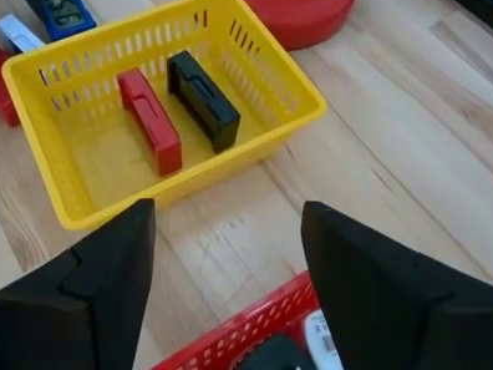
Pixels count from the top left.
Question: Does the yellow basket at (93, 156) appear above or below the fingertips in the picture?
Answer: Above.

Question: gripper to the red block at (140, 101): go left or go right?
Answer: Left.

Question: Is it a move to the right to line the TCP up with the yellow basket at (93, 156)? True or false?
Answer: False.

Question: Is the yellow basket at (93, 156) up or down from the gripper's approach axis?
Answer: Down.

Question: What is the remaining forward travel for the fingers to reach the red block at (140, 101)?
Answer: ~15 centimeters.

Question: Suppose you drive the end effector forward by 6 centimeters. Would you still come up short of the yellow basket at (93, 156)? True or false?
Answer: True.

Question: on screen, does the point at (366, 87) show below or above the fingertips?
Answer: Above.

